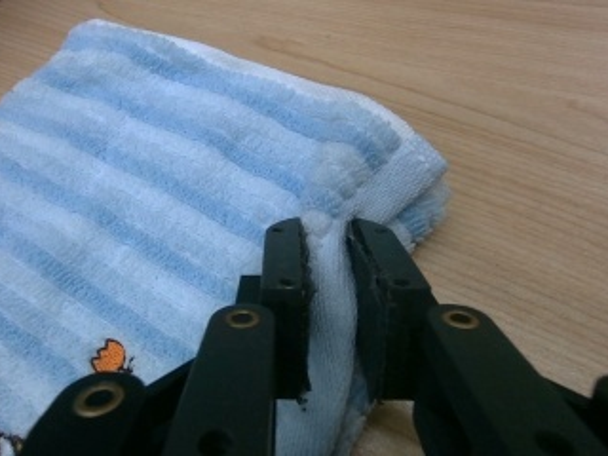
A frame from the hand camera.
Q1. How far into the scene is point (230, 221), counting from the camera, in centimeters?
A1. 10.7 centimeters

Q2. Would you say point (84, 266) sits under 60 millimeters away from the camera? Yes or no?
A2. No

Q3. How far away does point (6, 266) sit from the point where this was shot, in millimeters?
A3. 107 millimeters

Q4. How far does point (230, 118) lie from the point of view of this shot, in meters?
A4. 0.124 meters

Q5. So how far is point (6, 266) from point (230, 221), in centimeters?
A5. 6.2 centimeters

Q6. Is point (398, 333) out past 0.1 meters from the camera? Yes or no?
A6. No

